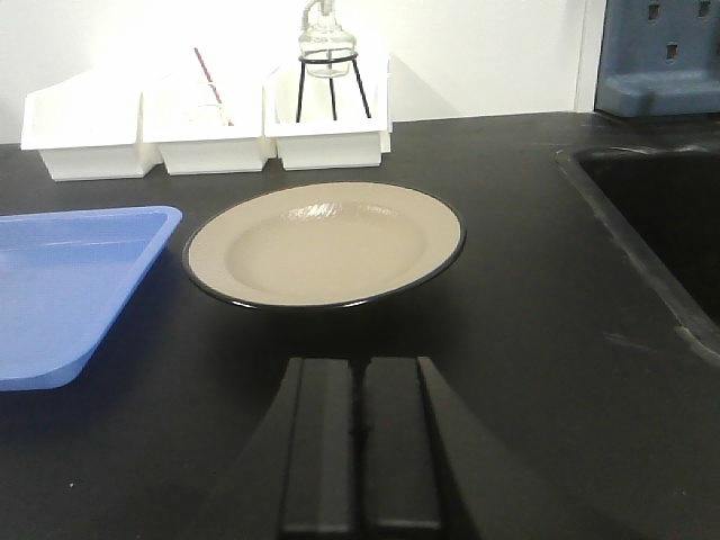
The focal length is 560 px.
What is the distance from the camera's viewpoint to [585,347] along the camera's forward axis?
371 mm

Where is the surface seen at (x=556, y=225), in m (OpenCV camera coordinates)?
(0.184, -0.025, 0.525)

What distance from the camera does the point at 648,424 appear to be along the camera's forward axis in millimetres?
311

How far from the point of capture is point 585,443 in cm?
30.3

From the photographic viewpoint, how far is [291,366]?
4.35 inches

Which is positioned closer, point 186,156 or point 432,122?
point 186,156

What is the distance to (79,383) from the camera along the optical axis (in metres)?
0.373

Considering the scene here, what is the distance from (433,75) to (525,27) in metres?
0.145

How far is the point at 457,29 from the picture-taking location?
81.6cm

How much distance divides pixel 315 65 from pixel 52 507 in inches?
23.23

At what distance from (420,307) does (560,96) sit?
0.578 meters

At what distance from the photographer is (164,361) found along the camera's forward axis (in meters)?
0.388

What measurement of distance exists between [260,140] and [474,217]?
28.9 cm

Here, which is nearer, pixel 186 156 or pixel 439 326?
pixel 439 326

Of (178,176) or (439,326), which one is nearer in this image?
(439,326)

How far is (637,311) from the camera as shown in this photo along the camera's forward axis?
0.402 metres

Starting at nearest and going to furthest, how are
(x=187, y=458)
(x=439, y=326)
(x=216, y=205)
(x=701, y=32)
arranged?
(x=187, y=458) → (x=439, y=326) → (x=216, y=205) → (x=701, y=32)

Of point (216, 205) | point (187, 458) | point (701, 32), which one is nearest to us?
point (187, 458)

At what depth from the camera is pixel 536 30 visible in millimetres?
812

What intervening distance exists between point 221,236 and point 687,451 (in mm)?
349

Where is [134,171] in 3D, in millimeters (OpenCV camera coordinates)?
(-290, -104, 717)

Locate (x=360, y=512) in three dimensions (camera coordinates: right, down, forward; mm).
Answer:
(0, 35, 76)

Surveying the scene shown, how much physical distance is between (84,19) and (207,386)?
70.7 cm
